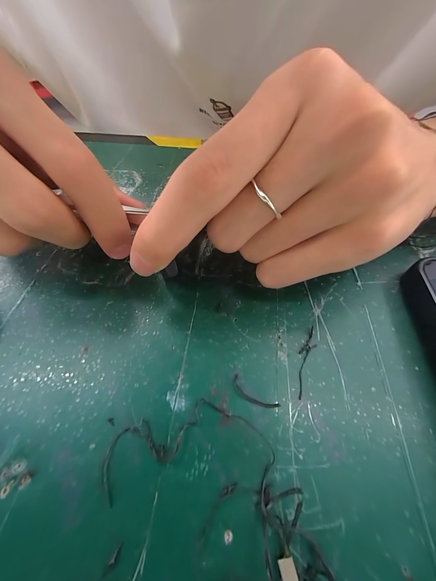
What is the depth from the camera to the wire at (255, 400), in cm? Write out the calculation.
Edge pixels: (233, 376), (278, 407)
True size parallel to the image plane ≈ 2.1 cm
Size in the image = √((278 − 233)² + (407 − 376)²) = 55 px
Focal length ≈ 210 px
Depth = focal length × true size / size in the image = 210 × 2.1 / 55 = 8.0 cm
